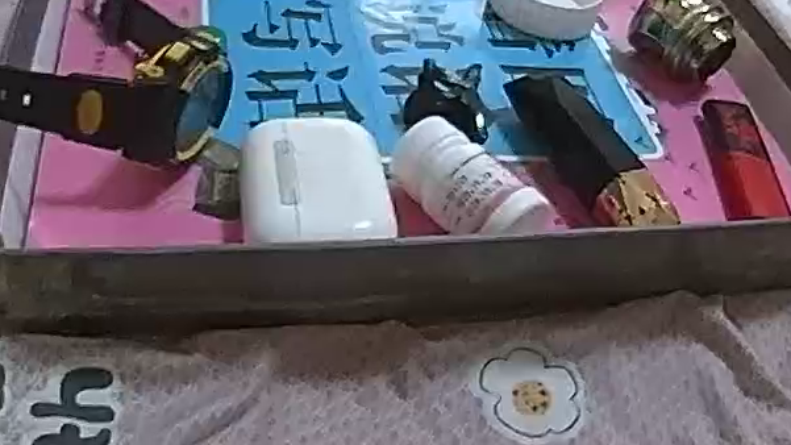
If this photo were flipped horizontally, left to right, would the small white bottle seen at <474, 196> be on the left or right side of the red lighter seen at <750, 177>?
right

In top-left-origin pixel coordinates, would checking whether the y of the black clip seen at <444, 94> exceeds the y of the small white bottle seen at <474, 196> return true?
no

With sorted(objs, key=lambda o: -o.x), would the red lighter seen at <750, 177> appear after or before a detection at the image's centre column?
before

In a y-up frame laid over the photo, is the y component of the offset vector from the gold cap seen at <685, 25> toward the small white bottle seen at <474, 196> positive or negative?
negative

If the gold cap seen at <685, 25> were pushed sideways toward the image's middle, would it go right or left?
left

